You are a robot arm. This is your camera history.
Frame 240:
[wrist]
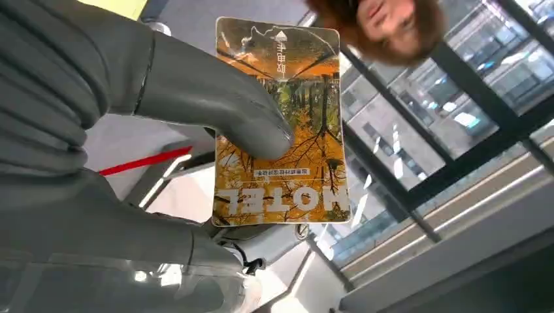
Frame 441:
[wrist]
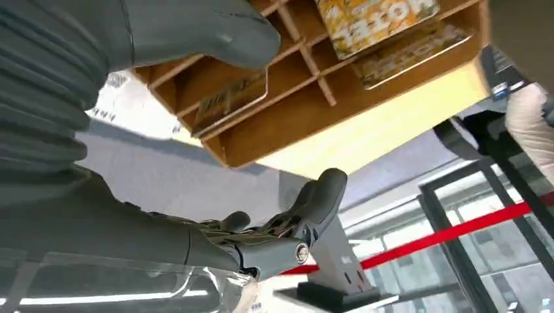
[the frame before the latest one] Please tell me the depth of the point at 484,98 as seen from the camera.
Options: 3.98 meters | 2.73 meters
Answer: 2.73 meters
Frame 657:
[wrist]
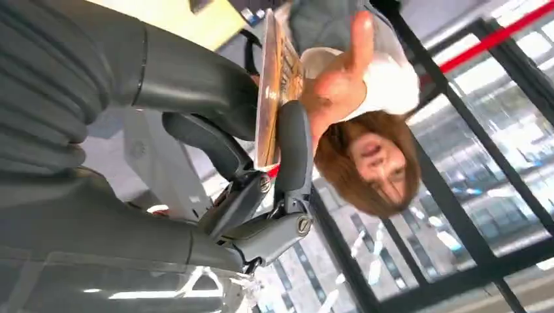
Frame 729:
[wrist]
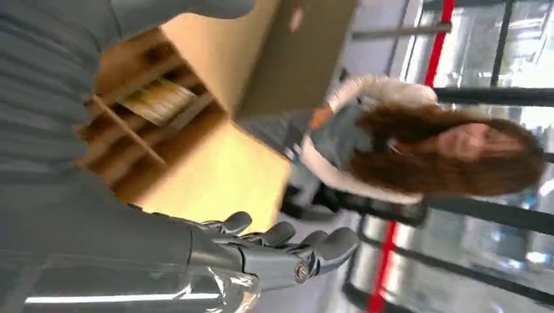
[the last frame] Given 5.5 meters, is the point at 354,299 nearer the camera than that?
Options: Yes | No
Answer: Yes
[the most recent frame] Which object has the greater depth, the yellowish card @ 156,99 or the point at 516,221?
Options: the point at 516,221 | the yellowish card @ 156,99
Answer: the point at 516,221
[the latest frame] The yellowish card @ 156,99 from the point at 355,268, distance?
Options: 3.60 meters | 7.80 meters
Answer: 3.60 meters
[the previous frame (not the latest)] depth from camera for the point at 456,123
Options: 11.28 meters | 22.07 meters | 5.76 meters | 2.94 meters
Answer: 2.94 meters
